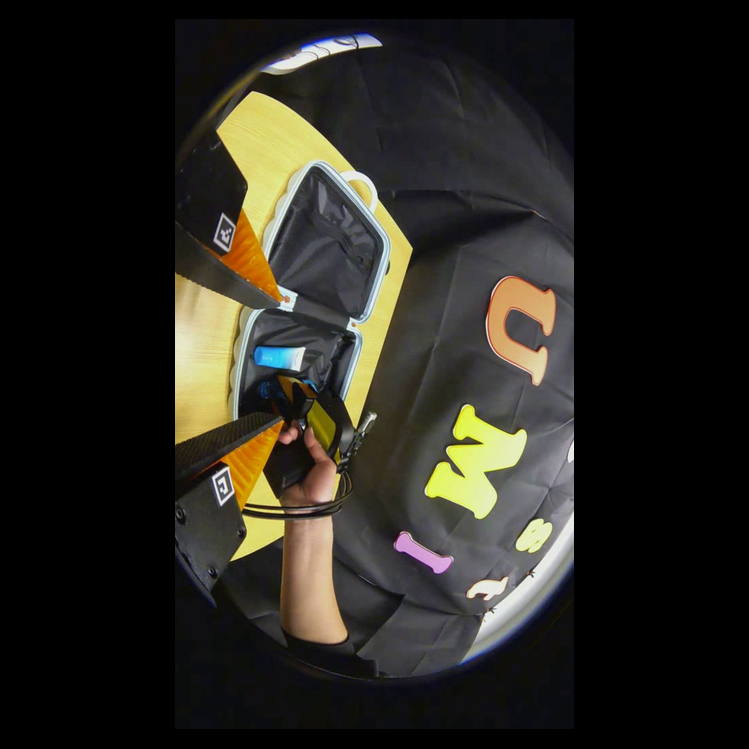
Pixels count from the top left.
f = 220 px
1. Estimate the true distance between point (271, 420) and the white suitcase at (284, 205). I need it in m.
0.270 meters
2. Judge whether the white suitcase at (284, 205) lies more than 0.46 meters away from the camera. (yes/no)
no
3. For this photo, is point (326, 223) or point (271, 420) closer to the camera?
point (271, 420)
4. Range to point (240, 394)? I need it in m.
0.266 meters
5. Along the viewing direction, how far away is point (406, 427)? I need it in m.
0.696 meters
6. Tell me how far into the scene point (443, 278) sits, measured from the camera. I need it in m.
0.619 meters
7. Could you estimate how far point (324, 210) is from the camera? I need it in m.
0.270 meters
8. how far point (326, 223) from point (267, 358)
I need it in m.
0.252 meters
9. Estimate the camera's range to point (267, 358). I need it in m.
0.306 meters
